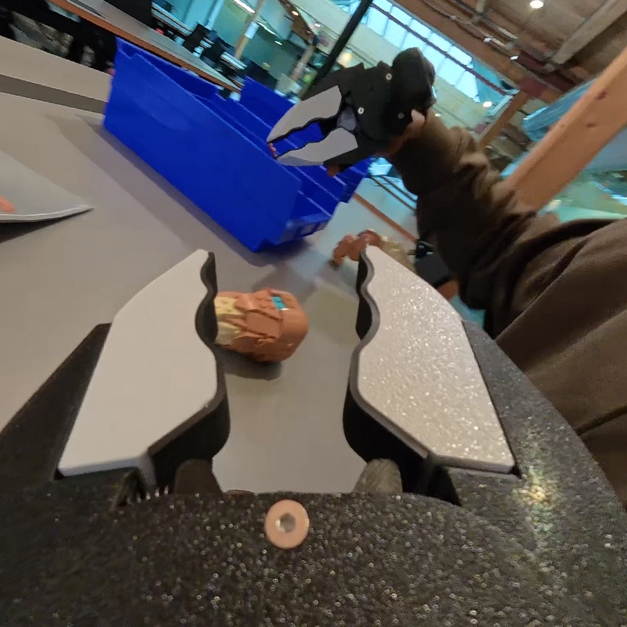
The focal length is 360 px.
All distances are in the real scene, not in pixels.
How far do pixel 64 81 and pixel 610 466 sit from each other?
719 millimetres

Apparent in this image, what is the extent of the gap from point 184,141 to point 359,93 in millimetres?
203

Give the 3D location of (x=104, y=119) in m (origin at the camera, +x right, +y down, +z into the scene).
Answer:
(-0.267, -0.248, 0.419)

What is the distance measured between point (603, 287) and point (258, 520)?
14.94 inches

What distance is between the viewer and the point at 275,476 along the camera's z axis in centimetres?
21.5

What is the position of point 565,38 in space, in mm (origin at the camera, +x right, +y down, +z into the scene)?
(3132, -3463, 4396)

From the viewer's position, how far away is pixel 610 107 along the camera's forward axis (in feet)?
4.656

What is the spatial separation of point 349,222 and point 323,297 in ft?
1.749

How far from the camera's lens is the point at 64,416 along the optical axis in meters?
0.068

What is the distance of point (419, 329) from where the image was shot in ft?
0.300

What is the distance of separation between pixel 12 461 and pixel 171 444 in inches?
1.02

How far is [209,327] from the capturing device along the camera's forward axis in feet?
0.330

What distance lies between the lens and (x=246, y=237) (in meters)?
0.411

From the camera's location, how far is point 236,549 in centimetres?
5.0

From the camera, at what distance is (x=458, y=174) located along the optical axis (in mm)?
435

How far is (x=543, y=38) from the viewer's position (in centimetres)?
465.1

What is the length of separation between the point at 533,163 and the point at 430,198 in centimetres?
143.0

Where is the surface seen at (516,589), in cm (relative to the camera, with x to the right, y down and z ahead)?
(2.4, 3.3, 4.9)
